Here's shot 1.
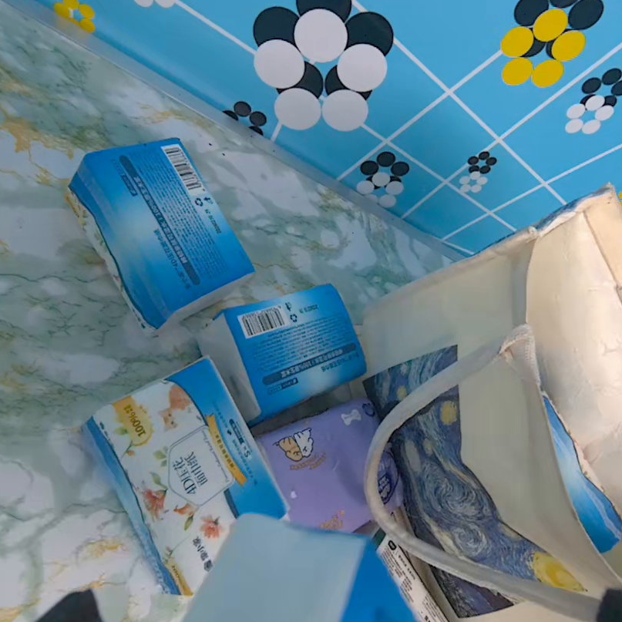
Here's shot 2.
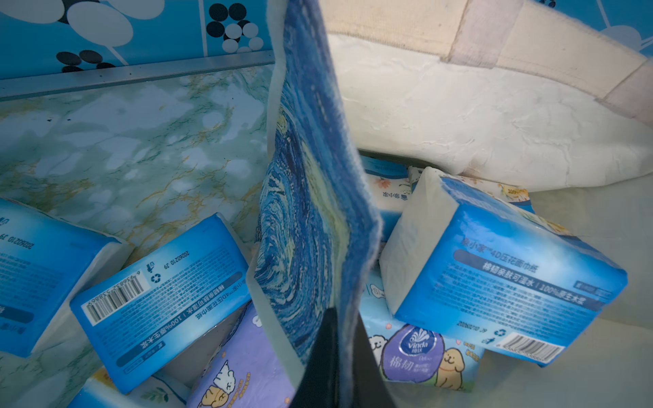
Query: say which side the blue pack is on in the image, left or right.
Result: Left
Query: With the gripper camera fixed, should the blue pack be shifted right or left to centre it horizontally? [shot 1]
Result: Right
